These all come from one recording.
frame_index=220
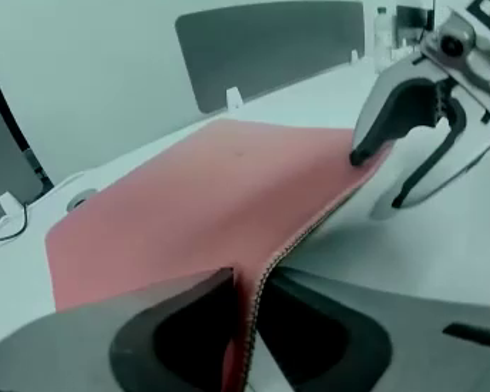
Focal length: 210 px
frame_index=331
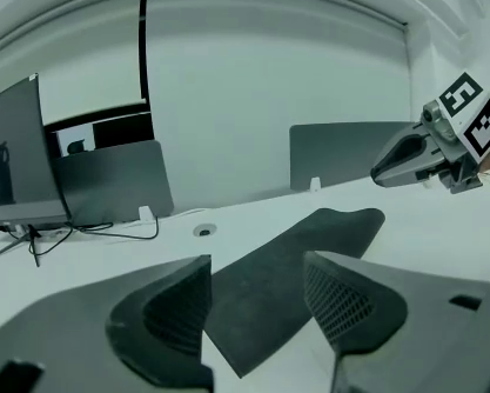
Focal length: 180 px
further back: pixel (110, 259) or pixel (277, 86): pixel (277, 86)
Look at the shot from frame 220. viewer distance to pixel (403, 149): 28.3 cm
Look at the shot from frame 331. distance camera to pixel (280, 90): 74.3 cm
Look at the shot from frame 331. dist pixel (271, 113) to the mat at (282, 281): 72.2 cm
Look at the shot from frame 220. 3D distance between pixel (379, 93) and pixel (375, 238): 13.9 cm
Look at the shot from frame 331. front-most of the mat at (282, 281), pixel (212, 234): the mat at (282, 281)
